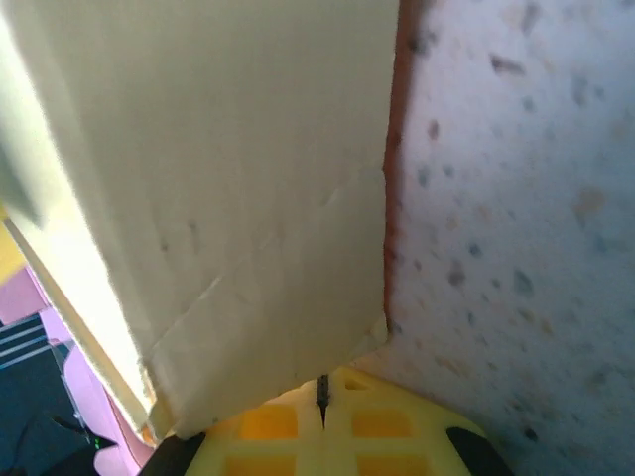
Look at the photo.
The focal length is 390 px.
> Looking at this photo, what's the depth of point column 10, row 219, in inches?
Point column 10, row 219 sits about 5.1 in away.
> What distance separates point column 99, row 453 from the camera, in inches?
The camera is 14.6 in from point column 99, row 453.
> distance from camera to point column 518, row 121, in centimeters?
The depth is 4.7 cm.
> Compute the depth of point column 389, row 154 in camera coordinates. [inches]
I'd say 2.4 in.
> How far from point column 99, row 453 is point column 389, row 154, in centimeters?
Roughly 44.1 cm.
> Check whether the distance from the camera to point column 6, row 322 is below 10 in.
no
